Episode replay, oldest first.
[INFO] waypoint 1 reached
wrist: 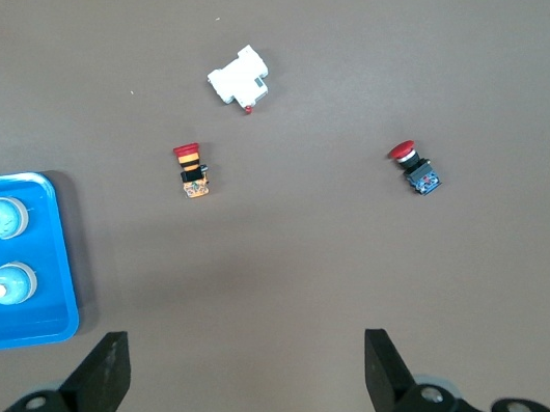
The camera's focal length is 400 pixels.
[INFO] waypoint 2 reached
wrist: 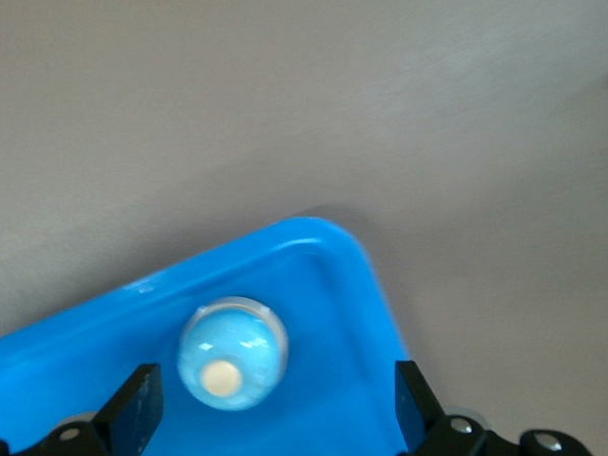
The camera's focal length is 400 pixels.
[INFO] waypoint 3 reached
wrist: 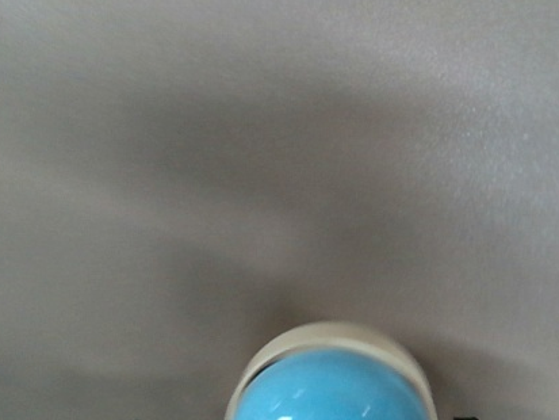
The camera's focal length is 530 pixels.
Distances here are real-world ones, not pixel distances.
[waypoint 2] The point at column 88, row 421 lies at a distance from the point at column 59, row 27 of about 0.228 metres.
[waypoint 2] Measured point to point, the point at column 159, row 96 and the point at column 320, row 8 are 0.108 metres apart.
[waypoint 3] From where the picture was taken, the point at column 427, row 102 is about 0.146 metres away.
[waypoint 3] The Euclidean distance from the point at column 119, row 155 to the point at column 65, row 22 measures 0.040 metres.
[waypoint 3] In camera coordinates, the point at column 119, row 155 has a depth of 0.163 metres.
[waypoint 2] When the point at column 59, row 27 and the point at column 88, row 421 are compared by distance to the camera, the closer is the point at column 88, row 421.
